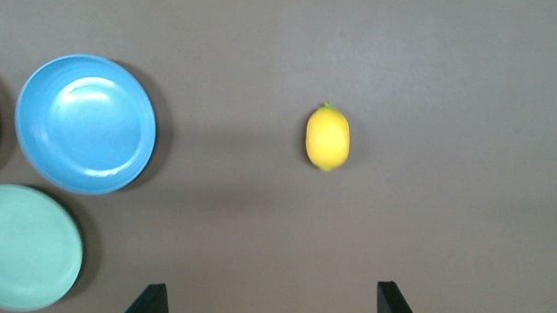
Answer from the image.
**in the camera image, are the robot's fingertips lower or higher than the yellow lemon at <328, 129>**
Lower.

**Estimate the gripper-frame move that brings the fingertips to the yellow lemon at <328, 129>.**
5.5 centimetres right, then 6.1 centimetres up, then 31.4 centimetres forward.

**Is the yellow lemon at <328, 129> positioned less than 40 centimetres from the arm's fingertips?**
Yes.

